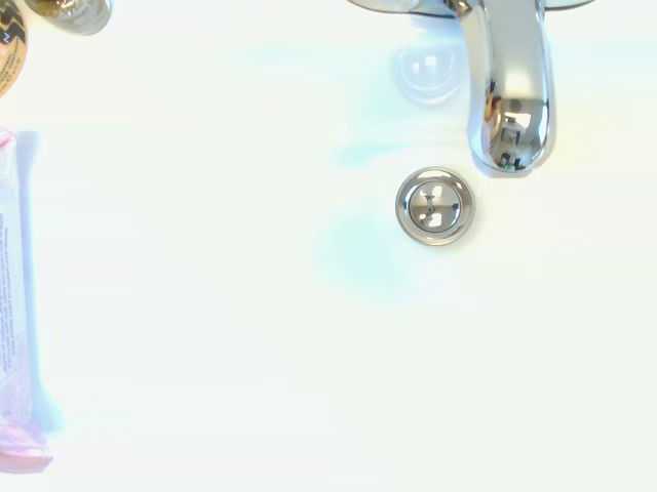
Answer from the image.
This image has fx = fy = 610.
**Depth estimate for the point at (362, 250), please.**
Roughly 50.0 centimetres from the viewpoint.

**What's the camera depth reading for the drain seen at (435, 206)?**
Looks like 49.4 centimetres.

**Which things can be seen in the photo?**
Shiny metal spout, round metal drain, pinkish-white packet, orange-and-black round item, shiny gold-and-silver item, white surface

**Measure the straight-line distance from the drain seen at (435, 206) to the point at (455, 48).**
approx 13.5 centimetres

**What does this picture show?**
An overexposed view of a white surface with a shiny metal spout beside a round metal fitting, and a pinkish-white packet and other items partly visible along the left side.

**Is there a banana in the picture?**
No, there isn't.

